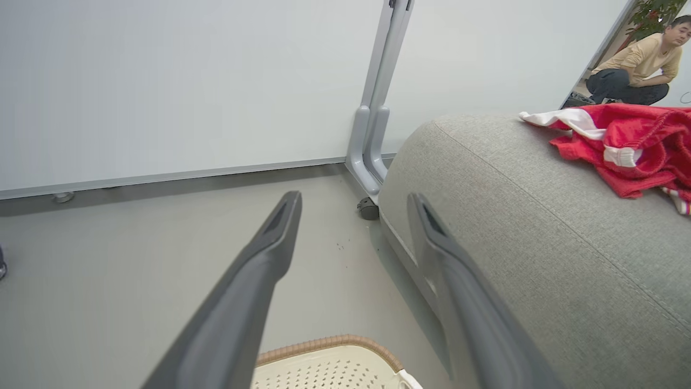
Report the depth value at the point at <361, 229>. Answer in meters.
0.67 meters
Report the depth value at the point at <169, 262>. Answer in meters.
0.50 meters
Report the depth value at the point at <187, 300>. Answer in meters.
0.46 meters
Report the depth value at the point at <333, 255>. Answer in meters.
0.59 meters
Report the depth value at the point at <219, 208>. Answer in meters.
0.63 meters
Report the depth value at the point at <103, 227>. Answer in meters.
0.53 meters
